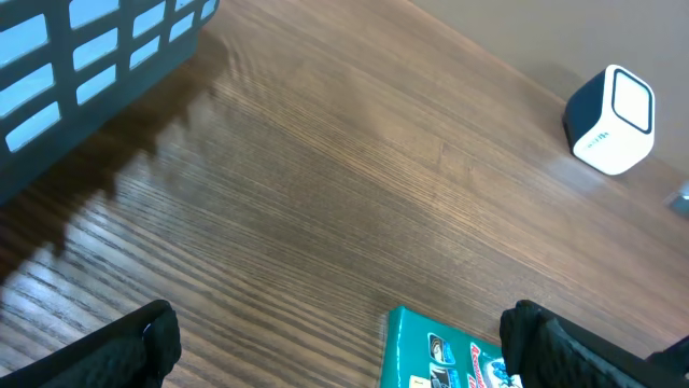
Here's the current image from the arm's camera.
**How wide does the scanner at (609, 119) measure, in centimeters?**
12.6 centimeters

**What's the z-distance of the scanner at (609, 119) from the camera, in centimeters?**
43.8 centimeters

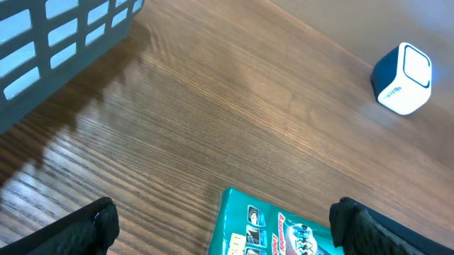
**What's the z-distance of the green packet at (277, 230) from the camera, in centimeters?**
20.3 centimeters

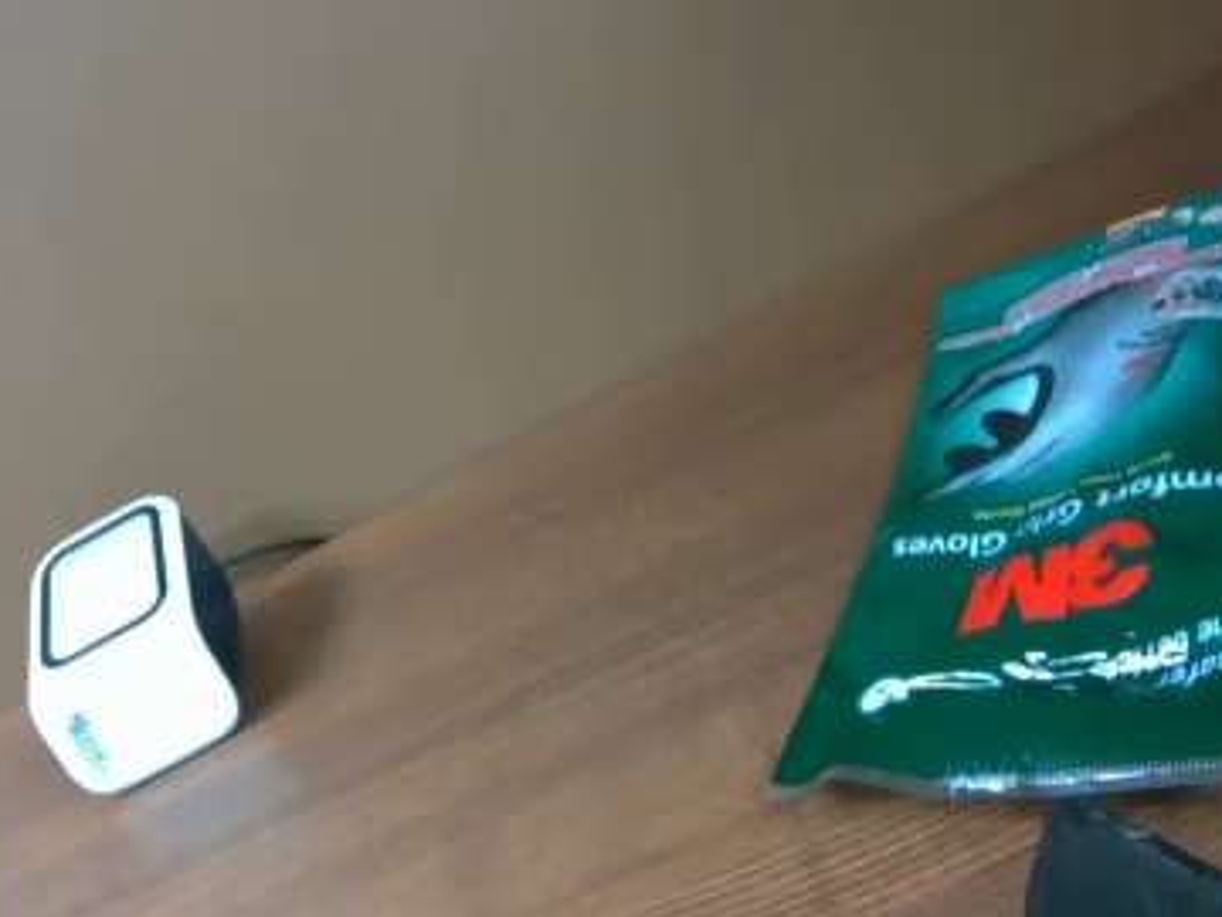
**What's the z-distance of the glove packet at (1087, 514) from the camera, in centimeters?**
33.1 centimeters

